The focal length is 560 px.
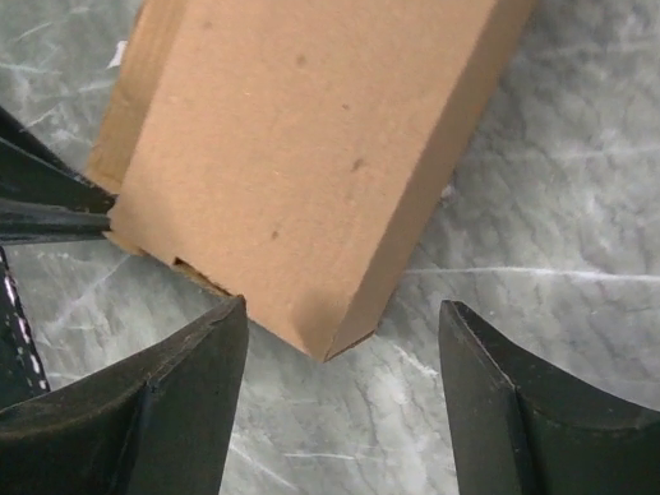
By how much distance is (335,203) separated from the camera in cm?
16.0

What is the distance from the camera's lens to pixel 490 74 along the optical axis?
153 millimetres

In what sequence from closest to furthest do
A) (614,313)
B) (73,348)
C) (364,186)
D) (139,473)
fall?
(139,473) < (364,186) < (614,313) < (73,348)

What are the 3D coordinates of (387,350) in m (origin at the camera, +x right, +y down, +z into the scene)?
(0.022, 0.039, 0.211)

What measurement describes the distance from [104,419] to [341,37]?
12.0cm

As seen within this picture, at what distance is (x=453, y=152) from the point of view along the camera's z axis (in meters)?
0.160

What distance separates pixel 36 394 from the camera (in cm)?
29.1

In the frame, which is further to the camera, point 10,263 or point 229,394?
point 10,263

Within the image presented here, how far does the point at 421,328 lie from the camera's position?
20.5 centimetres

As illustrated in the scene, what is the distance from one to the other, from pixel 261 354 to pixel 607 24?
0.177 m

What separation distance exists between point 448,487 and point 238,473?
0.093 m

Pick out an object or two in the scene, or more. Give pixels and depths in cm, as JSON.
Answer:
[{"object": "paper box", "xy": [324, 106], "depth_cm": 16.0}]

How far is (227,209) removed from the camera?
0.174 metres

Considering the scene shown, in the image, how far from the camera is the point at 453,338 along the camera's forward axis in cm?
12.3

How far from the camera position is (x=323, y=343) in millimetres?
165

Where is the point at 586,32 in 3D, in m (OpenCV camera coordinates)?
(0.084, -0.070, 0.175)

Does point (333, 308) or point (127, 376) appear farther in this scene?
point (333, 308)

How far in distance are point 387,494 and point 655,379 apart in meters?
0.108
